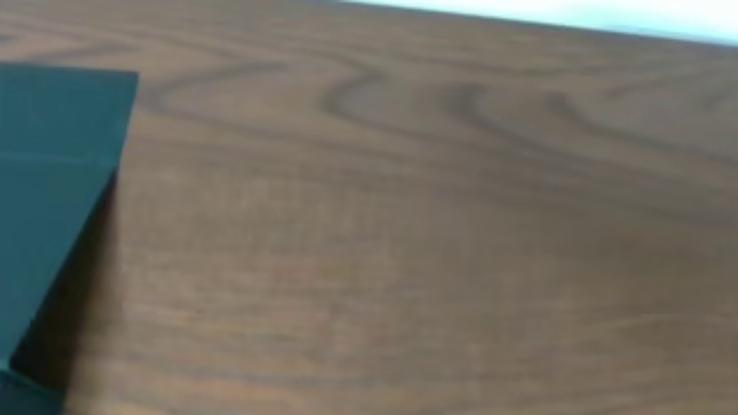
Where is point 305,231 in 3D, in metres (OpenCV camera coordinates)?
(-0.042, 0.017, 0.517)

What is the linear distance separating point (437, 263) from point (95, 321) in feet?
0.744

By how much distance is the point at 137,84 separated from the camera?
56.9 cm

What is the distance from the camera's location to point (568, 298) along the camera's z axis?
49.5 cm

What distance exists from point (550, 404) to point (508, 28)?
0.294 m

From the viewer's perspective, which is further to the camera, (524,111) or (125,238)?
(524,111)

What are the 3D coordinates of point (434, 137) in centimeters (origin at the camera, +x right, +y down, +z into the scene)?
(4.9, -5.0, 55.0)

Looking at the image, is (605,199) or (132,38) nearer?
(605,199)

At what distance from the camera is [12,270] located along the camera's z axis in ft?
1.476

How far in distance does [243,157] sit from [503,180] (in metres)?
0.186

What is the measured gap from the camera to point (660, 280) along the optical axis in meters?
0.501

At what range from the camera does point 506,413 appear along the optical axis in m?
0.462

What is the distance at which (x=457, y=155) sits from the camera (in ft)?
1.785

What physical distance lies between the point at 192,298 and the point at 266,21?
227 millimetres

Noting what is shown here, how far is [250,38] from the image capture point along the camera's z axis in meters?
0.588

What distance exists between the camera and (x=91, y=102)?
0.560m

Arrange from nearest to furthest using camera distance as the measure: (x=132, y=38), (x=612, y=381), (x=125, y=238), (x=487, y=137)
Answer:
(x=612, y=381) → (x=125, y=238) → (x=487, y=137) → (x=132, y=38)

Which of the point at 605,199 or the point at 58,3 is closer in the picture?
the point at 605,199

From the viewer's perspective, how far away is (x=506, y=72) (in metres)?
0.575

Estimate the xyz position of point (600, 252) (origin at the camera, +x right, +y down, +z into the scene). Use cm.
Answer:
(16.1, 3.1, 51.0)

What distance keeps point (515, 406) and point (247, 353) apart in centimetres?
17.5

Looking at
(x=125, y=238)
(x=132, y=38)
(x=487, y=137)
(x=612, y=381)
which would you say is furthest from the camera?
(x=132, y=38)

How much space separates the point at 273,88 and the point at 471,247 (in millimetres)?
190
